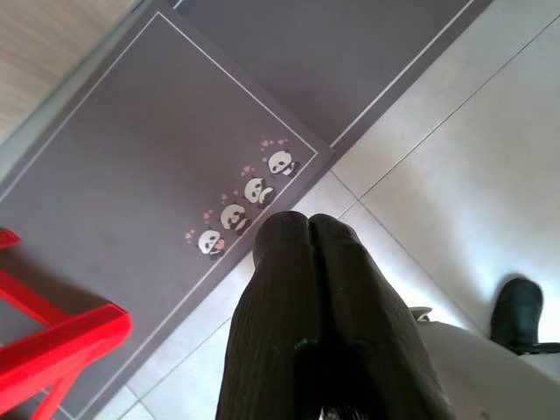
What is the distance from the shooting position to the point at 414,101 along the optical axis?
0.63 m

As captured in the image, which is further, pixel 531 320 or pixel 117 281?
pixel 117 281

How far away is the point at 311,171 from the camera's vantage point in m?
0.64

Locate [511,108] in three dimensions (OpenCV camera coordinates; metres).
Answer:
(0.396, -0.168, 0.615)

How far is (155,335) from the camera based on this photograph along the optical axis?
0.67 meters

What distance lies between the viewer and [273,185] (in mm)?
640

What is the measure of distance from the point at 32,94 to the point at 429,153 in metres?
0.72

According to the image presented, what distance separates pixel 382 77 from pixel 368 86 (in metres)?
0.03

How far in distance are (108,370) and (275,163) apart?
0.51 metres

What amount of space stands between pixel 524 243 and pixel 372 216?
264 mm

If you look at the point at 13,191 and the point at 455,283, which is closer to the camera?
the point at 455,283

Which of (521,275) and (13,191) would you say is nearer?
(521,275)

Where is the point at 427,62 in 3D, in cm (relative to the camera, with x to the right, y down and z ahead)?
(25.5, -25.3, 62.7)

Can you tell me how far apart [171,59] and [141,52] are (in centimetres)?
6.2

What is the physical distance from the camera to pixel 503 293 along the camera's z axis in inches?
23.94

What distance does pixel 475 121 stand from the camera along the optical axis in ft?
2.03

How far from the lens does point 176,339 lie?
664 millimetres

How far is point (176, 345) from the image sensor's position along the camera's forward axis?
26.14 inches

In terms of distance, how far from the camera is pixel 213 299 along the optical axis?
65.4 centimetres

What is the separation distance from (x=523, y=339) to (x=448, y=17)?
0.57m

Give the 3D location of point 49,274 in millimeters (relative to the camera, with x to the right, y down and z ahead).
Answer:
(-454, 134, 680)
